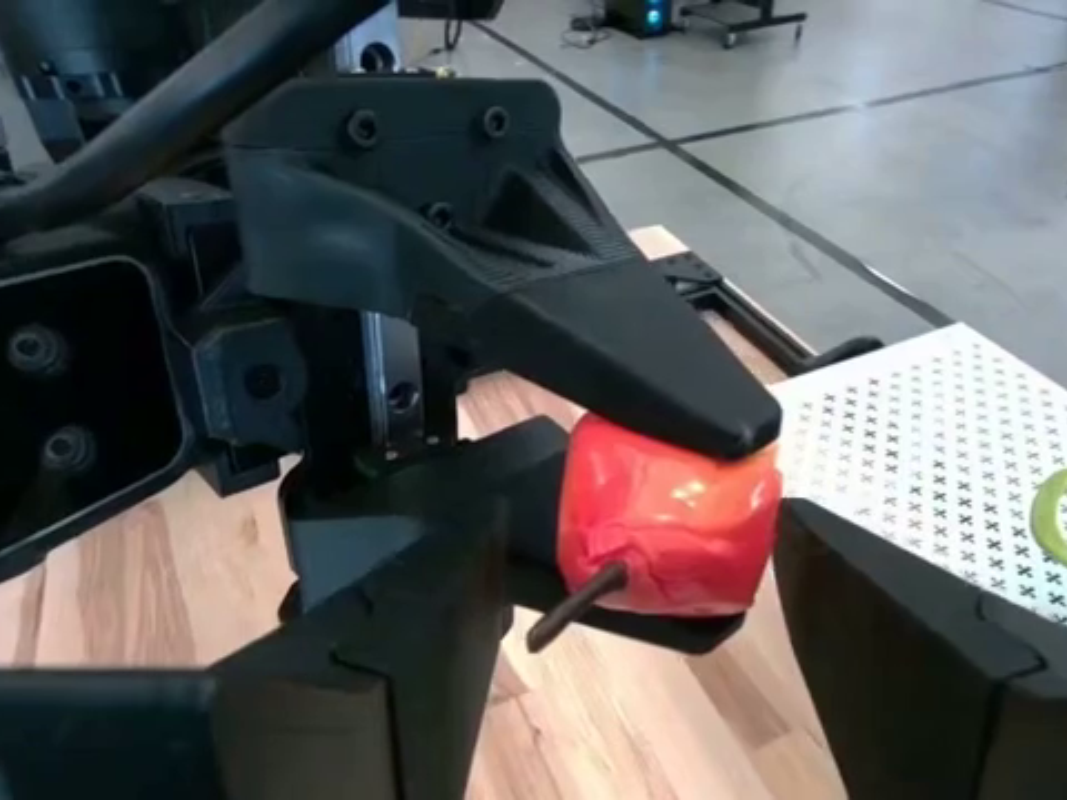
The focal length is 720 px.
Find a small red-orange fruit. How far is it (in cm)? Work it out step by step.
Location: (667, 516)
Endpoints: (558, 505), (773, 539)
Size in the image = √((773 − 558)² + (539 − 505)²) = 218 px
Real size ≈ 2.7 cm
Depth = focal length × real size ÷ size in the image = 720 × 2.7 ÷ 218 = 8.9 cm
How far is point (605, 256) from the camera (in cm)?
10.6
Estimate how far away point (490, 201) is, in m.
0.125
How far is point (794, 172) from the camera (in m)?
2.997
